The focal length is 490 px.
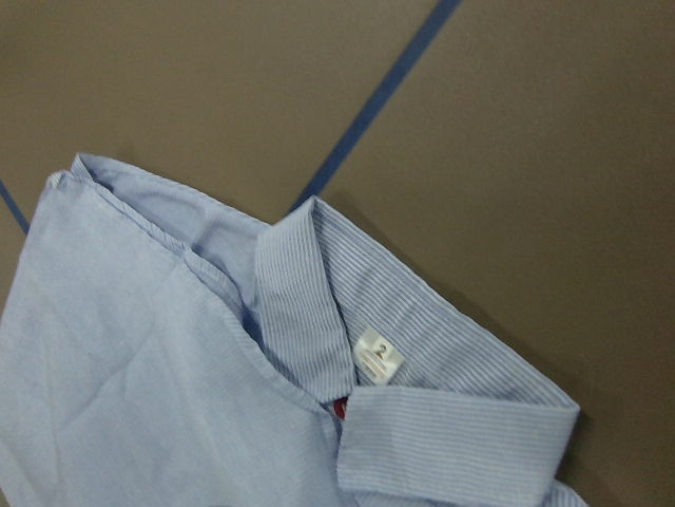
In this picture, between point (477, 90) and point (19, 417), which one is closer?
point (477, 90)

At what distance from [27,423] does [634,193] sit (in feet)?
1.562

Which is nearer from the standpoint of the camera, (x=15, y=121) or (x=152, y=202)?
(x=152, y=202)

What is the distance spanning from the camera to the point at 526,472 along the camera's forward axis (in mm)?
209

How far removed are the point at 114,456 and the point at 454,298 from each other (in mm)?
273

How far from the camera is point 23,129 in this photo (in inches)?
16.72

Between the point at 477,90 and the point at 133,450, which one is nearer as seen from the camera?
the point at 477,90

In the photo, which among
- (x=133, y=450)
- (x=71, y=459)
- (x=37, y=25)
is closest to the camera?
(x=133, y=450)

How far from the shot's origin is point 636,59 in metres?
0.200

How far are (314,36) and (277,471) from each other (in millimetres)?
246

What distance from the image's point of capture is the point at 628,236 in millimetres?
201

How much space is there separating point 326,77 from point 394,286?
123 millimetres

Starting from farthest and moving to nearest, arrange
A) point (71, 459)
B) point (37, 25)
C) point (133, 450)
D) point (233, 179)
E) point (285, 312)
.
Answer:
point (37, 25)
point (71, 459)
point (133, 450)
point (233, 179)
point (285, 312)

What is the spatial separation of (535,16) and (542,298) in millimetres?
127

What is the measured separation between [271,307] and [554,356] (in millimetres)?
149

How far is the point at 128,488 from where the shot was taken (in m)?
0.339

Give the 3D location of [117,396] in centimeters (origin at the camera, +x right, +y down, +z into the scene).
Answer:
(-16.0, 10.5, 35.3)

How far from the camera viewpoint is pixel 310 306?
272mm

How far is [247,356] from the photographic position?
0.933ft

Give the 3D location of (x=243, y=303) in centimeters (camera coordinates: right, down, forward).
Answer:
(-5.9, 3.2, 29.8)

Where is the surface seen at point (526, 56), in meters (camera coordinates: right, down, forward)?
(0.085, -0.089, 0.221)

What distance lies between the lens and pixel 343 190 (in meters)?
0.268

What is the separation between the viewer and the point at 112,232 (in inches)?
14.18
